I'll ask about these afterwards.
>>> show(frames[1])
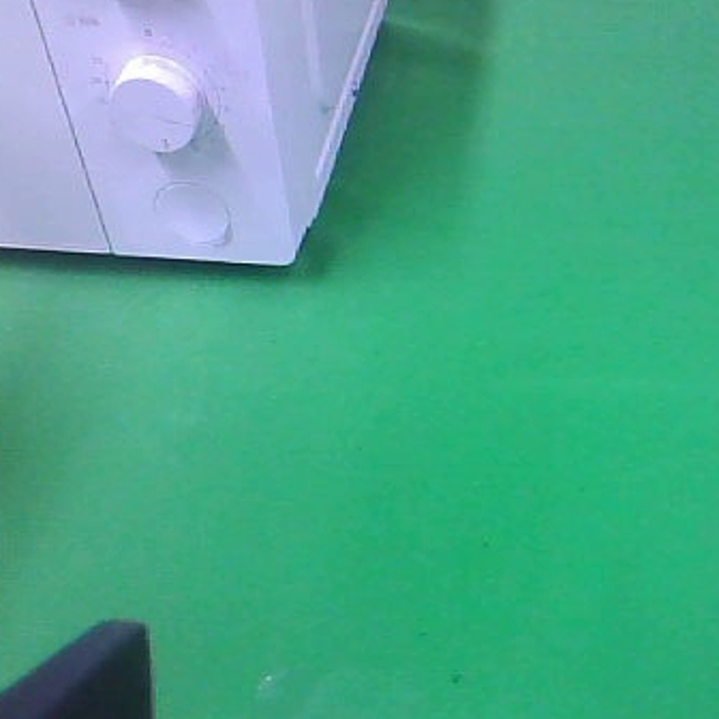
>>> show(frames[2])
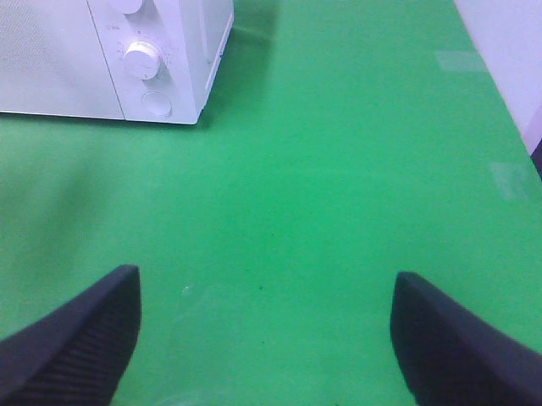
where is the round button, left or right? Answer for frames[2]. Left.
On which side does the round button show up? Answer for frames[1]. Left.
